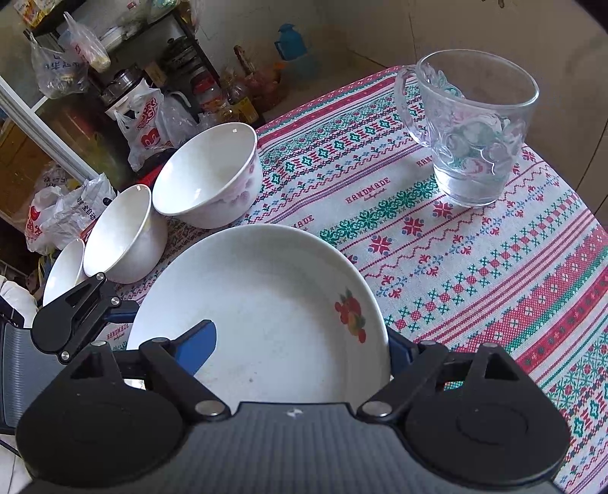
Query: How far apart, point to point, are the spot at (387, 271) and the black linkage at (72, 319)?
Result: roughly 0.241 m
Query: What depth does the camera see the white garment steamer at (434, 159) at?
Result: I can't spot any white garment steamer.
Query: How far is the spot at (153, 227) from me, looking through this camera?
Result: Close to 0.241 m.
